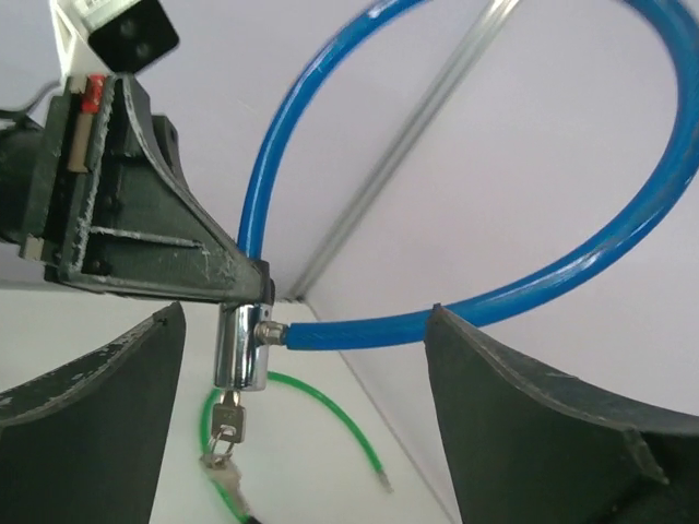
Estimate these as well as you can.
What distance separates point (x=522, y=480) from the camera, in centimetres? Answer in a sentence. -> The camera sees point (x=522, y=480) at a depth of 8.6 cm.
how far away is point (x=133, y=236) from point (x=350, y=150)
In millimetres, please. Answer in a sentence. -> The estimated distance from point (x=133, y=236) to point (x=350, y=150) is 686 mm.
